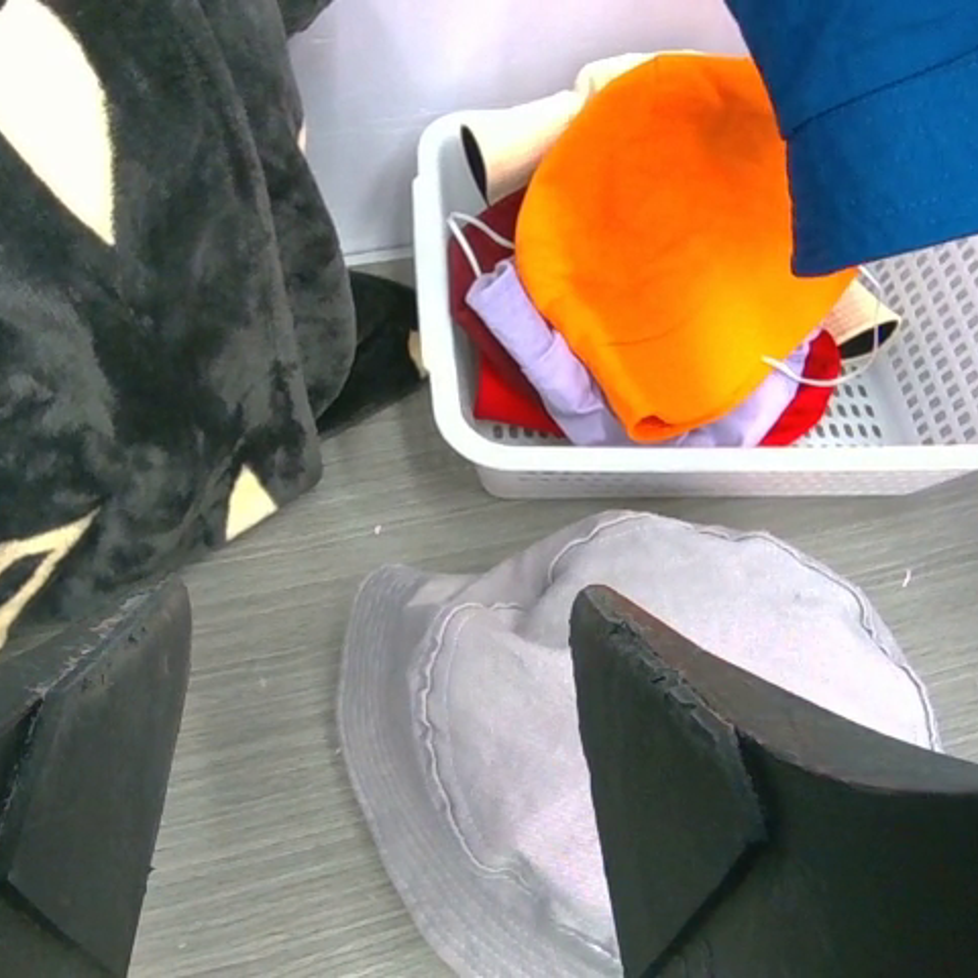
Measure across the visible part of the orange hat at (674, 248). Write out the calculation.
True size ≈ 19.7 cm
Opposite edges: (598, 95), (748, 394)
Size in pixels = √((748 − 598)² + (394 − 95)²) = 335 px
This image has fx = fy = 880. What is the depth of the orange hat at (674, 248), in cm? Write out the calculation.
Depth = focal length × true size ÷ size in pixels = 880 × 19.7 ÷ 335 = 51.7 cm
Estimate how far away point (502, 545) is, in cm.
52.5
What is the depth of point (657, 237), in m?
0.522
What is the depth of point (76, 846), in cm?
9.5
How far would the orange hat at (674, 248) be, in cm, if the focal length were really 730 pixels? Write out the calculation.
Depth = focal length × true size ÷ size in pixels = 730 × 19.7 ÷ 335 = 42.9 cm
